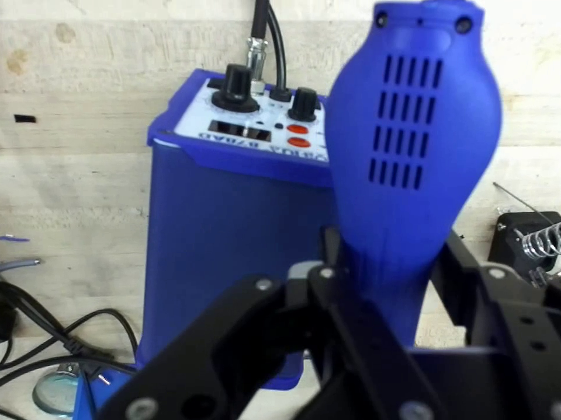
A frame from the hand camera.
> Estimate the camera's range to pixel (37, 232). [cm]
~36.8 cm
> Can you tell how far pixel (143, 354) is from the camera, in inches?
~9.8 in
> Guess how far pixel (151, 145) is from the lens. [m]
~0.191 m
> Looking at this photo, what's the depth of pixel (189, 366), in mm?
~90 mm
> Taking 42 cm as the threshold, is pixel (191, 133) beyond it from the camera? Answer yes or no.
No
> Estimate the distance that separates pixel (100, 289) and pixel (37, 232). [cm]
~7.2 cm
